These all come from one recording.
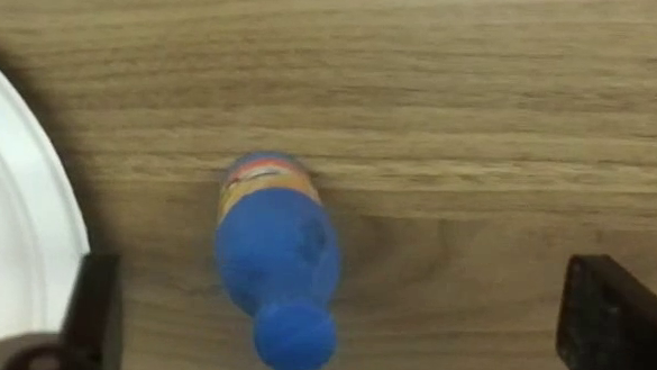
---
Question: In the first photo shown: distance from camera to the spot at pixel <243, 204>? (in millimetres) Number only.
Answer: 217

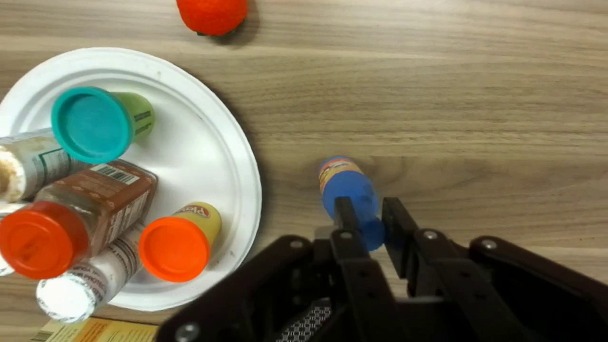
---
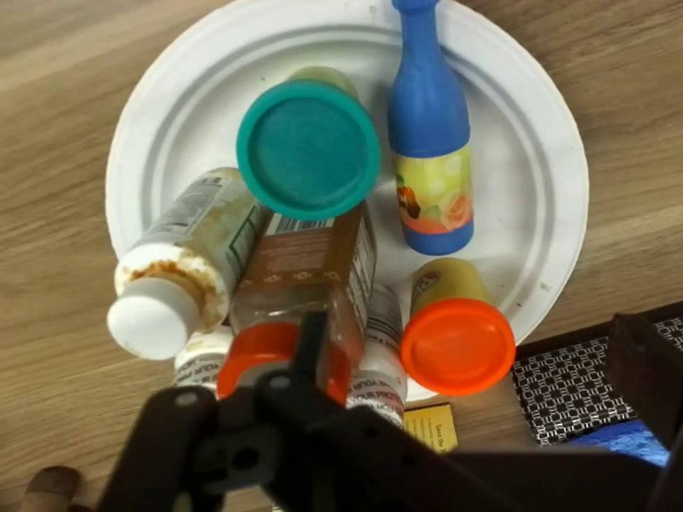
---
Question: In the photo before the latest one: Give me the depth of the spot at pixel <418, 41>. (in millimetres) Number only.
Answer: 258

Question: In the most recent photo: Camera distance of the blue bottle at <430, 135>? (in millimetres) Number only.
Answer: 197

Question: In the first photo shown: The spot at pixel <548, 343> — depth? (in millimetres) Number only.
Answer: 298

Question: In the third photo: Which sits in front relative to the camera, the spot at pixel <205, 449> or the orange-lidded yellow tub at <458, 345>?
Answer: spot at pixel <205, 449>

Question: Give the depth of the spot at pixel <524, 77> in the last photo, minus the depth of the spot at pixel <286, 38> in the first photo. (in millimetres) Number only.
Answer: -60

